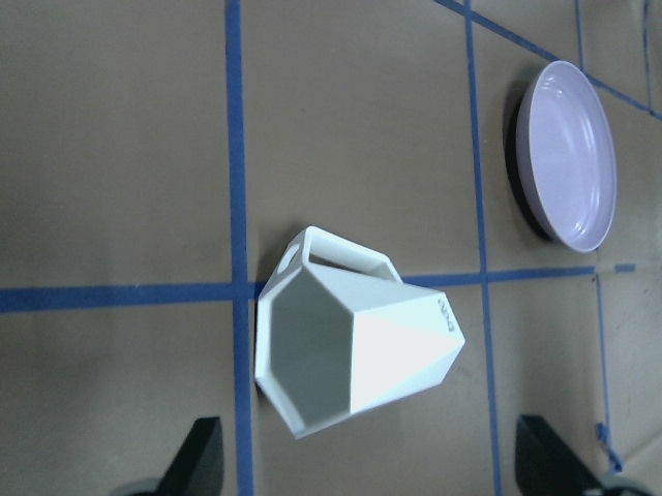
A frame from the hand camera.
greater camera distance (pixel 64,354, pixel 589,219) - Pixel 589,219
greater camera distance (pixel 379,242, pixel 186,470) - Pixel 379,242
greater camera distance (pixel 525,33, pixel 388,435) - Pixel 525,33
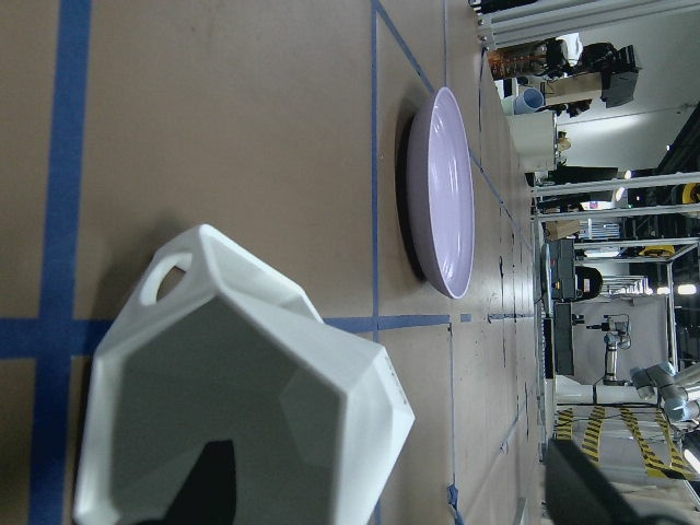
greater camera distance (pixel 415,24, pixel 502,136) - Pixel 502,136
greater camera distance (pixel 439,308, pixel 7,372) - Pixel 439,308
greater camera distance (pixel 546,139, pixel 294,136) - Pixel 546,139
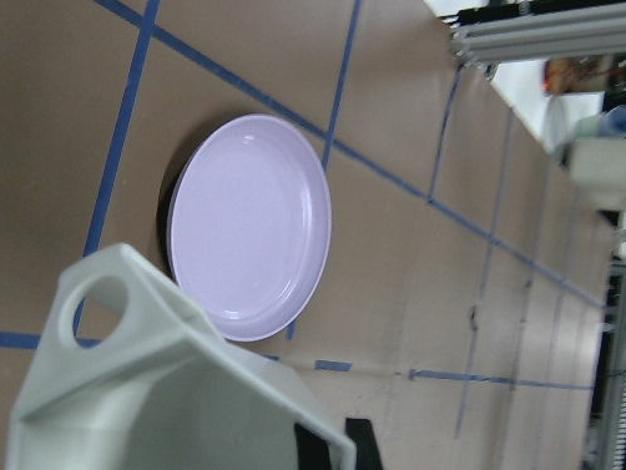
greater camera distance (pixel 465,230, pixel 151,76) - Pixel 465,230
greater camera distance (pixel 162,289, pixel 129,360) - Pixel 162,289
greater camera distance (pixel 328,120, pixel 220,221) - Pixel 328,120
